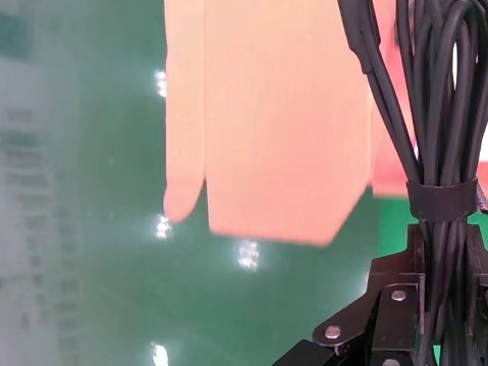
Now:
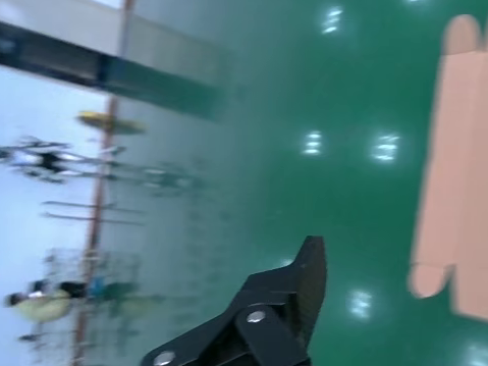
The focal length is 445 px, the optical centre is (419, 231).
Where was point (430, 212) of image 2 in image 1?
[175, 123]
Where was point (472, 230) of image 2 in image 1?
[218, 140]
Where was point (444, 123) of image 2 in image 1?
[177, 8]
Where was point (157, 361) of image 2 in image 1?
on the gripper
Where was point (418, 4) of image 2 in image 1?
out of view
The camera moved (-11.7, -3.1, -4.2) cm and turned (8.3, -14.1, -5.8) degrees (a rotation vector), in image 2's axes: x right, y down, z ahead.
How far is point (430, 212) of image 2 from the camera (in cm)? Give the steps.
Match in image 1: (175, 123)
Lens distortion: small
Corrected for the turn = (175, 123) rotated by (-8.3, 14.1, 5.8) degrees = (314, 180)
Disparity in x = 314 - 430 = -116 px
Pixels from centre = 314 - 419 = -105 px
Depth = (focal length * move right - pixels from centre * move ahead) / disparity = (445 * (-11.7) - (-105) * (-4.2)) / (-116) = (-5206.5 - 441) / (-116) = -5647.5 / (-116) = 48.7 cm
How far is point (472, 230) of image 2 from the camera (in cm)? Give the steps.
Match in image 1: (218, 140)
Lens distortion: small
Corrected for the turn = (218, 140) rotated by (-8.3, 14.1, 5.8) degrees = (347, 197)
Disparity in x = 347 - 472 = -125 px
Pixels from centre = 347 - 419 = -72 px
Depth = (focal length * move right - pixels from centre * move ahead) / disparity = (445 * (-11.7) - (-72) * (-4.2)) / (-125) = (-5206.5 - 302.4) / (-125) = -5508.9 / (-125) = 44.1 cm
